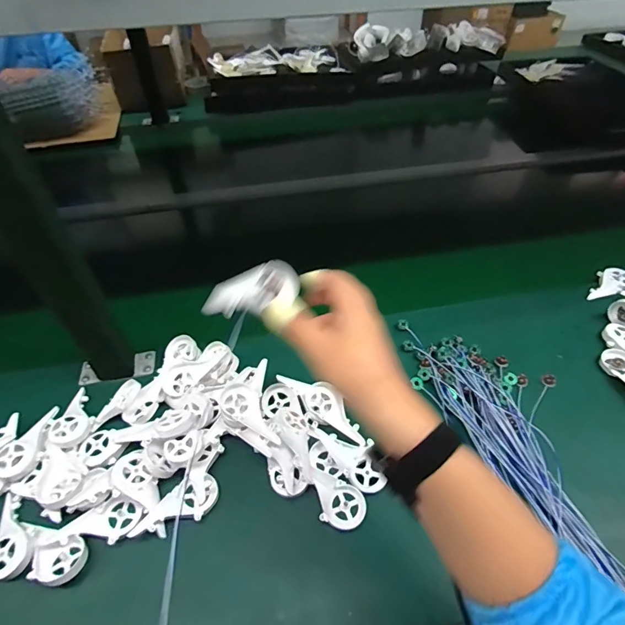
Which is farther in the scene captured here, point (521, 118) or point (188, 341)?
point (521, 118)

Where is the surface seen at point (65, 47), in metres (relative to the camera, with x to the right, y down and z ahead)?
(-0.841, -0.905, 1.402)

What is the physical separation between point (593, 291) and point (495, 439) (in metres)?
0.344

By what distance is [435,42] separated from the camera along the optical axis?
1247mm

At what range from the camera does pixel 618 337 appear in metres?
0.586

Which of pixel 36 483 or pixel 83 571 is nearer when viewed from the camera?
pixel 83 571

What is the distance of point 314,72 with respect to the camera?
1.237 metres

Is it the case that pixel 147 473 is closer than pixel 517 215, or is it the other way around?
pixel 147 473

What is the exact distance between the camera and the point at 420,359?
1.879 ft

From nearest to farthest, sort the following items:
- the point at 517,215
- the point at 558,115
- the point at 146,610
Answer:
1. the point at 146,610
2. the point at 558,115
3. the point at 517,215

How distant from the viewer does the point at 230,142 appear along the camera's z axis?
1268mm

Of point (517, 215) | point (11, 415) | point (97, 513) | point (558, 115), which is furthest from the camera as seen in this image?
point (517, 215)

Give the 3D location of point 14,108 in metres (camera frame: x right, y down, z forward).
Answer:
(-0.766, -0.524, 1.057)

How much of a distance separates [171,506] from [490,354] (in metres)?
0.457

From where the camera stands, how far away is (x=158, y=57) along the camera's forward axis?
3.613 ft

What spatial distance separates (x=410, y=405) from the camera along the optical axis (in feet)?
0.975

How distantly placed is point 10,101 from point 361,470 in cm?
127.6

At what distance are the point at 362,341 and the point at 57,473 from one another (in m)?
0.387

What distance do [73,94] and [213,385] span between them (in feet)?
3.395

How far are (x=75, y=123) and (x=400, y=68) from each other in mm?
948

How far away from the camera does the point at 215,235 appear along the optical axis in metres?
1.528

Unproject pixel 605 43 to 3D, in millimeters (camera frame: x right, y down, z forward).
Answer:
(1092, -1001, 1532)

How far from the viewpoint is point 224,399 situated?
497 millimetres
